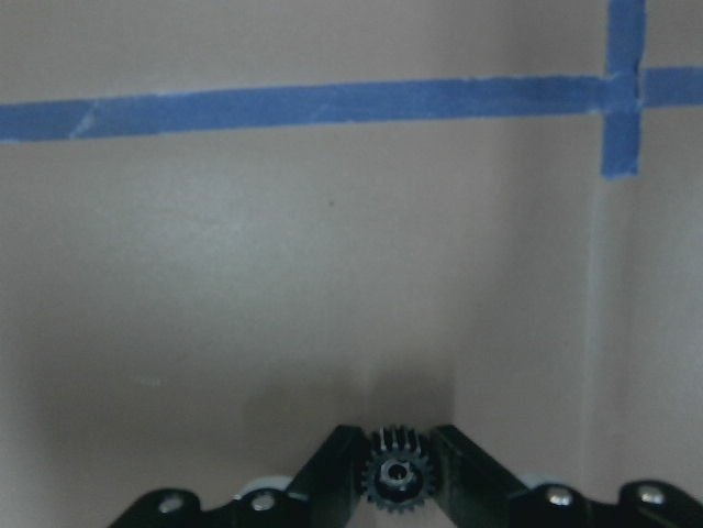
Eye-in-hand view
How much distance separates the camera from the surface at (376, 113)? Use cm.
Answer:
approximately 13.3 centimetres
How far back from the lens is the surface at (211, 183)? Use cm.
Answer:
approximately 13.7 centimetres
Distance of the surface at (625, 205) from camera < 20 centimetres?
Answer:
yes
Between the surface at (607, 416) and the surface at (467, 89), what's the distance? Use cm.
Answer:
approximately 10.1 centimetres
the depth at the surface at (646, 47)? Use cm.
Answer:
approximately 13.0 centimetres
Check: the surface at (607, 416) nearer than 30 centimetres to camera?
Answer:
yes
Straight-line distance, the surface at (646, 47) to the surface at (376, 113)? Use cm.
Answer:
approximately 7.1 centimetres
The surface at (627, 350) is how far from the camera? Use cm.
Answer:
approximately 14.5 centimetres
